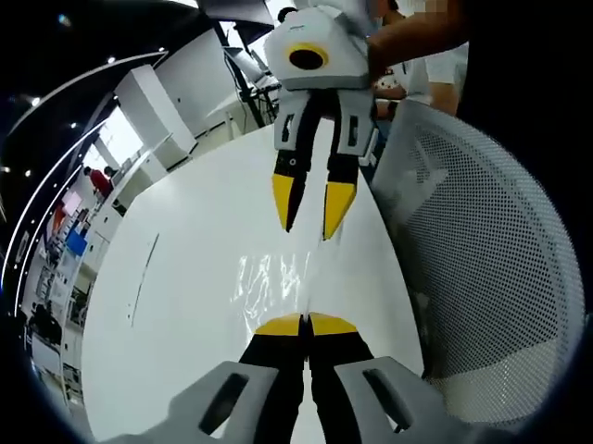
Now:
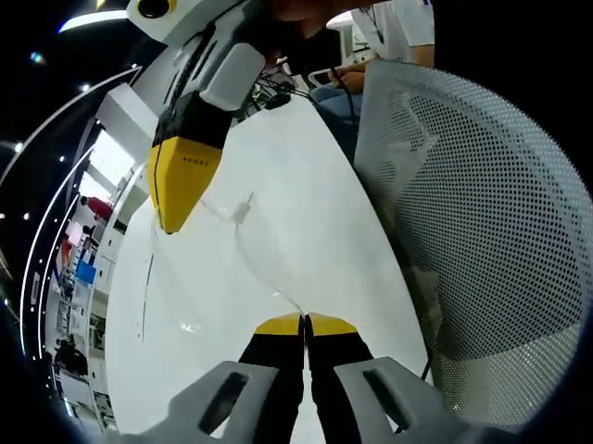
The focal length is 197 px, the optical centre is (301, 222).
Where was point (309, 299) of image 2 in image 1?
[318, 300]
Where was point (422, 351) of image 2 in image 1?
[419, 358]
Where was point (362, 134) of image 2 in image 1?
[384, 160]
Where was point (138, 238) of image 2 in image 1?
[140, 220]
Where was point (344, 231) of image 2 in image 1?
[357, 243]
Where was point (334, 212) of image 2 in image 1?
[350, 225]
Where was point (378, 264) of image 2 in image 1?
[385, 275]
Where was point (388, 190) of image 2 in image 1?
[400, 212]
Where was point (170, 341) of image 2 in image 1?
[163, 327]
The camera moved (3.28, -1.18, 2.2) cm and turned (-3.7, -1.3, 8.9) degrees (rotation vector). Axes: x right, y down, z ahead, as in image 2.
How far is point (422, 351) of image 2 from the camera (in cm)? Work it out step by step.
In image 1: (419, 358)
Lens distortion: too large to triangulate
Depth by eye: about 13.4 cm
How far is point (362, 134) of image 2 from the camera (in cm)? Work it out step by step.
In image 1: (384, 160)
Lens distortion: too large to triangulate
Depth by eye: about 24.9 cm
